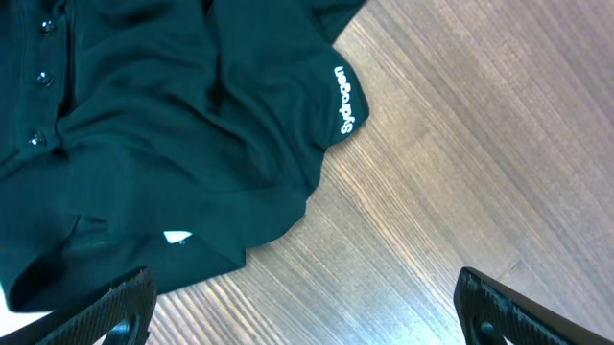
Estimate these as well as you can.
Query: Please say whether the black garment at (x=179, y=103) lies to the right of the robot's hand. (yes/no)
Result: no
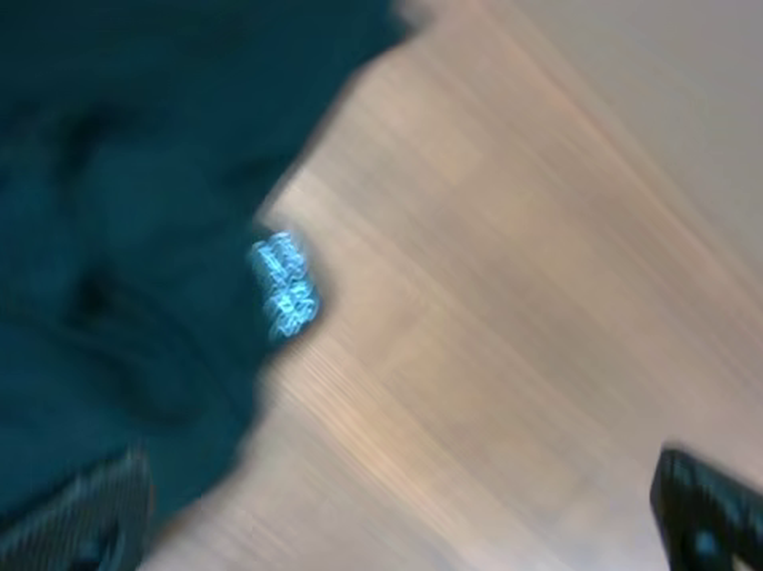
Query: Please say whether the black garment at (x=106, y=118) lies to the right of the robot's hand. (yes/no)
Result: no
